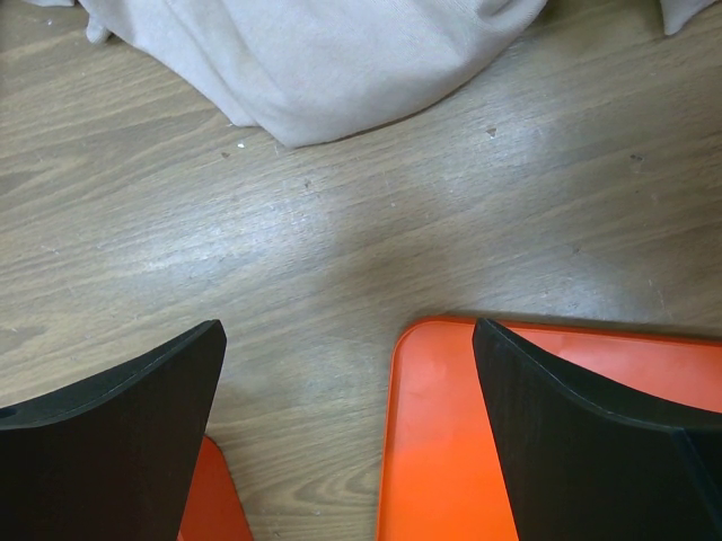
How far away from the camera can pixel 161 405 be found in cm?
10.4

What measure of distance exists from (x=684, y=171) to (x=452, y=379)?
14.4 cm

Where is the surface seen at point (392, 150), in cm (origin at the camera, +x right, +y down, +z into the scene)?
(1.3, -5.8, 21.0)

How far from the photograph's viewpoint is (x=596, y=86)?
0.197 meters

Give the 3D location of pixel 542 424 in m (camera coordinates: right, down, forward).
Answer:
(0.038, 0.032, 0.093)

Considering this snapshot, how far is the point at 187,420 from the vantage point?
119 millimetres

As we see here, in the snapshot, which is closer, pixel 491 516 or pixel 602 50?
pixel 602 50

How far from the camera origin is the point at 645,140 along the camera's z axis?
0.198 metres

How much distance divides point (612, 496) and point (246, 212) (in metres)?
0.194

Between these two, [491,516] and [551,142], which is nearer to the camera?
[551,142]

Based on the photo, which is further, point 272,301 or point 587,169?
point 272,301

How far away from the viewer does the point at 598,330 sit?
211 millimetres

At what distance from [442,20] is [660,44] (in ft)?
0.346

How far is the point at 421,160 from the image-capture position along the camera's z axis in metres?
0.210

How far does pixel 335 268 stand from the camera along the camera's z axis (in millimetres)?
222

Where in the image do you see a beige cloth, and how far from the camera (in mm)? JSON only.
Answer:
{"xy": [339, 56], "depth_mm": 174}

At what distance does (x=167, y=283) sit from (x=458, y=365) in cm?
15.7

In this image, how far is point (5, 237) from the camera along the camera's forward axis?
23.8 centimetres
